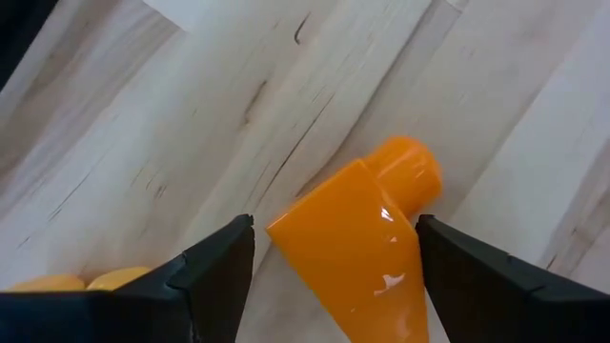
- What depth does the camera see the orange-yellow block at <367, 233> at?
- 0.096m.
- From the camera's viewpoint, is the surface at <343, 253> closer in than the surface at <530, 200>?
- Yes.
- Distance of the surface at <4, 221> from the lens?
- 0.129m.
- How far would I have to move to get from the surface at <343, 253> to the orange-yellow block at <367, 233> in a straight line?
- 0.010m.
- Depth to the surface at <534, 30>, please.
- 0.123m.
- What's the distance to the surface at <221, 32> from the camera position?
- 0.125m.
